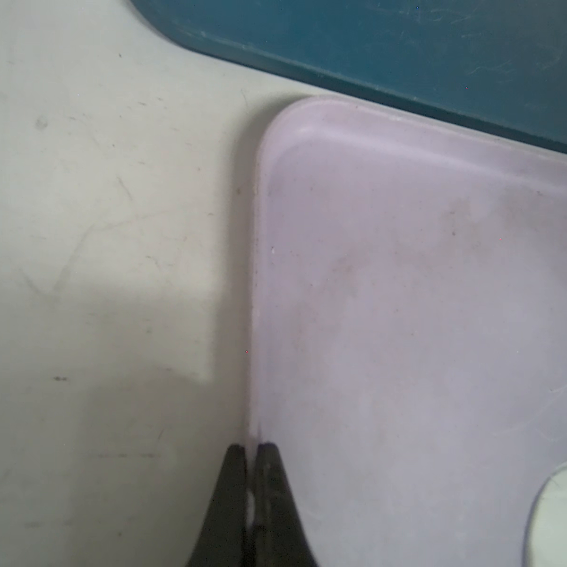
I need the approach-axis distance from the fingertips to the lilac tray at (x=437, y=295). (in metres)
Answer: 0.045
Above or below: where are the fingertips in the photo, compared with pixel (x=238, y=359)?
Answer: below
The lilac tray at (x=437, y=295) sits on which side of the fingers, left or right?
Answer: right
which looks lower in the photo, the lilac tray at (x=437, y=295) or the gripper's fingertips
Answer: the gripper's fingertips
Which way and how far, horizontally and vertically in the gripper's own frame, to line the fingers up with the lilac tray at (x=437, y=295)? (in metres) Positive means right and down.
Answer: [0.074, -0.026]
